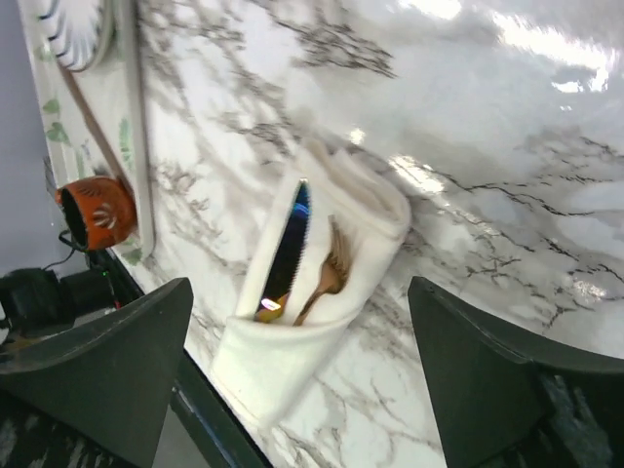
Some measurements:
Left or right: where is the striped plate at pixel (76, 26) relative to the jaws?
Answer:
left
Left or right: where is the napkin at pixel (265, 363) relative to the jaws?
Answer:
left
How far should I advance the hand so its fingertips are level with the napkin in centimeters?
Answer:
3.7 cm
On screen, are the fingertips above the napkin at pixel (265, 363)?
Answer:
yes
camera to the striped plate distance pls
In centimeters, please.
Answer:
40.1 cm
